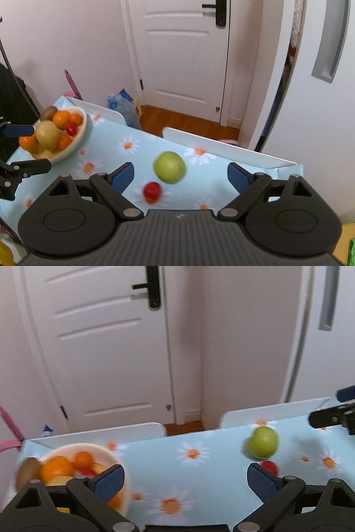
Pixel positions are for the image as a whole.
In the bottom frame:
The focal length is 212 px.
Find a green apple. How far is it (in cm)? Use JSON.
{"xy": [263, 442], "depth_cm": 31.2}
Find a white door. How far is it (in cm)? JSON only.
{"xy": [98, 336], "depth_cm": 103.0}
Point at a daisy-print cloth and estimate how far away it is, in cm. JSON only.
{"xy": [203, 477], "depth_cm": 31.7}
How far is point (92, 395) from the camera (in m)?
1.256
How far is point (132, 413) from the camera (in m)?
1.405
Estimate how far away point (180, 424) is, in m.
1.532
